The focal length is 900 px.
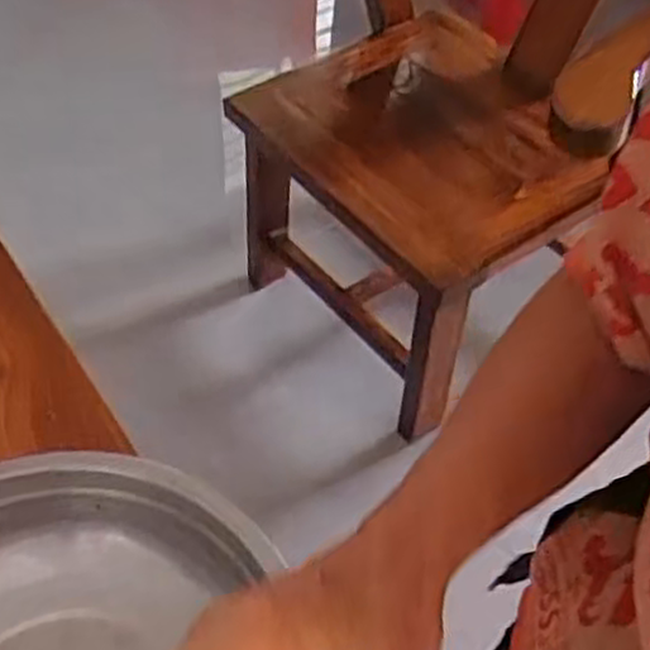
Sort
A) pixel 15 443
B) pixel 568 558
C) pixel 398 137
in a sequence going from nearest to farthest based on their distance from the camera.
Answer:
pixel 568 558
pixel 15 443
pixel 398 137

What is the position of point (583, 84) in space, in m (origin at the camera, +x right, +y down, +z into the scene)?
(0.267, -0.250, 0.932)

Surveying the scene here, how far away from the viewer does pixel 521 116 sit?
1.234 m

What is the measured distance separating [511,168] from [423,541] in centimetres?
96.7

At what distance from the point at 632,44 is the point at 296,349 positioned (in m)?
0.728

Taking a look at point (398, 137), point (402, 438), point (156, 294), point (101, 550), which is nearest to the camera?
point (101, 550)

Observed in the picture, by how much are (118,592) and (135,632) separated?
24 millimetres

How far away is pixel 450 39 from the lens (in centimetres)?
139.8

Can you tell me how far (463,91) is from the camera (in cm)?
126.0

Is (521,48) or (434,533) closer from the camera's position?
(434,533)

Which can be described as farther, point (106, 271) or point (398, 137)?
point (106, 271)

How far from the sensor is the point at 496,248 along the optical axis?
44.34 inches

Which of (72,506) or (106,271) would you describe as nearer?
(72,506)

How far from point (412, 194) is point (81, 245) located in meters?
0.698

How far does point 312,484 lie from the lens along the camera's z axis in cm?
134.4

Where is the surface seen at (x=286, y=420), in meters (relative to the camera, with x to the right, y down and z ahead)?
(-0.061, 0.147, 1.409)

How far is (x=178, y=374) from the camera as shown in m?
1.417

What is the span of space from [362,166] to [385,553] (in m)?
0.896

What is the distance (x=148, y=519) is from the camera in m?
0.491

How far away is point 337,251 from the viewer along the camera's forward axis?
5.727 ft

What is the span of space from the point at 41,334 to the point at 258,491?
2.421ft

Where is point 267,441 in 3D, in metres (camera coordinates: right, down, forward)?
(-0.089, 0.177, 1.385)

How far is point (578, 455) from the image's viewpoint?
373 mm
